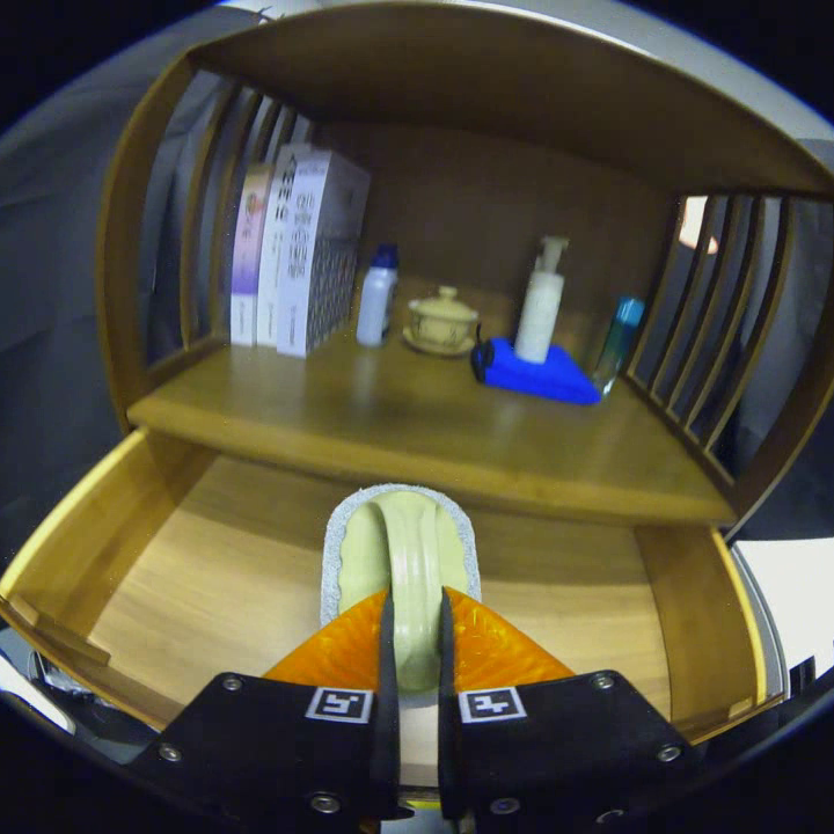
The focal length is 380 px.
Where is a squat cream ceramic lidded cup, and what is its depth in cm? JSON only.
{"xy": [443, 320], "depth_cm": 39.9}
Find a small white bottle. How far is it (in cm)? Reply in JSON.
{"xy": [375, 300], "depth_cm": 38.9}
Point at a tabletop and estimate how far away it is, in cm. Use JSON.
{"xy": [408, 428], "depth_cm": 29.1}
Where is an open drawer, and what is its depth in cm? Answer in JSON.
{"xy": [175, 555], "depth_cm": 26.2}
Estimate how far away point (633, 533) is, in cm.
36.6
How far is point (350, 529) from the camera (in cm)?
16.2
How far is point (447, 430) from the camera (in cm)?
29.9
